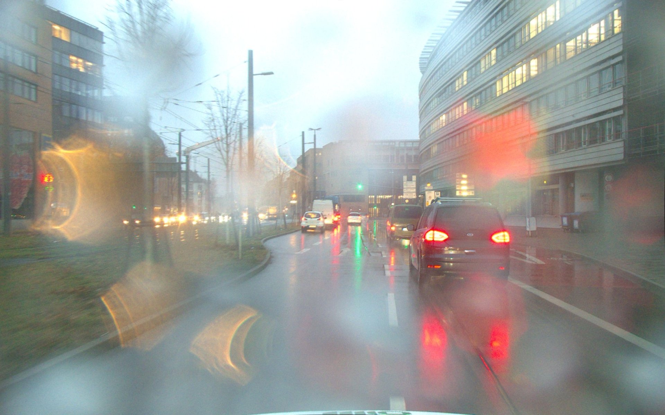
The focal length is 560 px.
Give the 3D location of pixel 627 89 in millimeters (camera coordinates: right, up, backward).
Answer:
(18196, 6905, -35154)

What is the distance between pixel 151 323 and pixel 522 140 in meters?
52.3

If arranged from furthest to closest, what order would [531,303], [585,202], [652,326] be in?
[585,202]
[531,303]
[652,326]

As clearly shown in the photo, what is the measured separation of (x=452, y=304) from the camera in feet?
35.2

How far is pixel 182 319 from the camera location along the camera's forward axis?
7604 mm

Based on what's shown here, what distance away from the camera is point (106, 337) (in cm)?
617

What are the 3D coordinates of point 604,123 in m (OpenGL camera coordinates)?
(17.81, 5.15, -37.34)

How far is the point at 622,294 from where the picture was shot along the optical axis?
36852 mm

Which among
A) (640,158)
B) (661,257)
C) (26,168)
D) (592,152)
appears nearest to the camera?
(661,257)

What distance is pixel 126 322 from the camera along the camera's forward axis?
689 cm

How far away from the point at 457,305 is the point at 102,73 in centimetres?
765

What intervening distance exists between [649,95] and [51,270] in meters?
35.2

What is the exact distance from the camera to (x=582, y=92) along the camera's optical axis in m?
39.7

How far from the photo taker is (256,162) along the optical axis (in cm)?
3310

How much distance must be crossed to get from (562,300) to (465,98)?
4756cm

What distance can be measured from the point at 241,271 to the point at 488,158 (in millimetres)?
46626

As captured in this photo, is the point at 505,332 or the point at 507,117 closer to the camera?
the point at 505,332

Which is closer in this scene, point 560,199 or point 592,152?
point 592,152

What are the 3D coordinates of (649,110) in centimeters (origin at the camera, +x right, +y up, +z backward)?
(2009, 575, -3602)

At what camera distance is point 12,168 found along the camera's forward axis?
6022 cm

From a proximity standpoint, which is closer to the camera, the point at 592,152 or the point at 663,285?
the point at 663,285

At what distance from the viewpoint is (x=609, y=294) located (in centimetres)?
3743

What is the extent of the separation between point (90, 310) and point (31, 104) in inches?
2557
